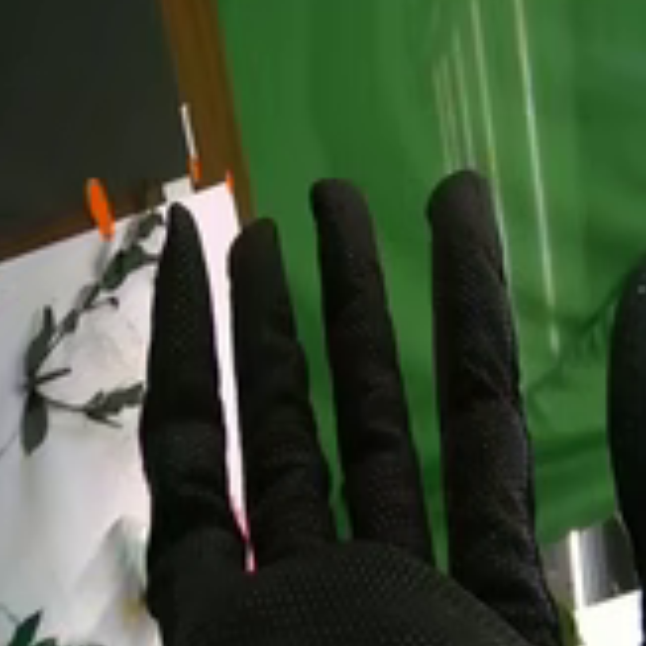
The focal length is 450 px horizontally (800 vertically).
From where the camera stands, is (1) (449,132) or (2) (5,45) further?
(1) (449,132)

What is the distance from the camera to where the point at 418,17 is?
124.0cm

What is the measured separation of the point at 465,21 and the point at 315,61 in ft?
1.374

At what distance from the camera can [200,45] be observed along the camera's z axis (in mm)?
412

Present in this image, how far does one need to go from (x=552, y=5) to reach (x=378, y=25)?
0.460 metres

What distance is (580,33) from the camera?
1.171 m

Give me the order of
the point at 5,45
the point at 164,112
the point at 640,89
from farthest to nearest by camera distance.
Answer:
1. the point at 640,89
2. the point at 164,112
3. the point at 5,45

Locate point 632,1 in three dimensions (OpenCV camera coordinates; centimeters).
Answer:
(80.0, -46.7, 114.2)

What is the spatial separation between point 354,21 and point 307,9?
13.8 centimetres

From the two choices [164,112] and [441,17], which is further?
[441,17]

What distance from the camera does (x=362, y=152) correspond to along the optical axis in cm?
129.8

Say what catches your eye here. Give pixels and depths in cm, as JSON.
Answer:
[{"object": "slender dark-leaved stem", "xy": [77, 315], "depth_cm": 22.4}]

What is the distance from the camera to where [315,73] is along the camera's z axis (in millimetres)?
1305

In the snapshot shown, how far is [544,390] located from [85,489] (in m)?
1.297

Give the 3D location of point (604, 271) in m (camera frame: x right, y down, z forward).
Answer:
(0.777, -0.080, 1.205)

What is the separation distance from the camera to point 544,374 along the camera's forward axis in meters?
1.260

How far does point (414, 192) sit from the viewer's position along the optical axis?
1.281 m

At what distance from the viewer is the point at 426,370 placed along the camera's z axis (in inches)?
51.78
